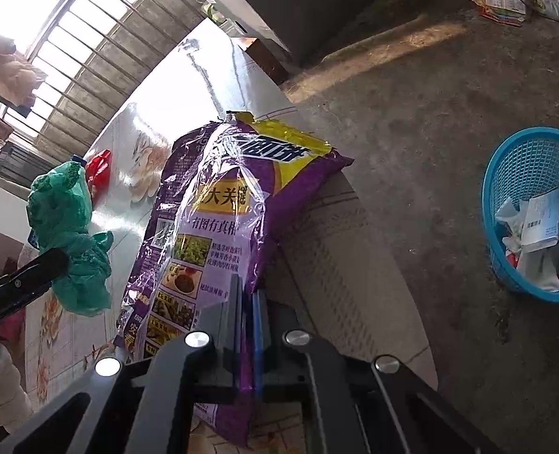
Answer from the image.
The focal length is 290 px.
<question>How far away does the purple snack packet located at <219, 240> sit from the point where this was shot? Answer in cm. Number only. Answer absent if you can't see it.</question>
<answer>13.8</answer>
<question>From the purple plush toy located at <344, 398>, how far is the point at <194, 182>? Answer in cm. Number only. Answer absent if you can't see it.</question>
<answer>absent</answer>
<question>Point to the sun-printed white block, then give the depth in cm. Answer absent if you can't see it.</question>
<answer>absent</answer>
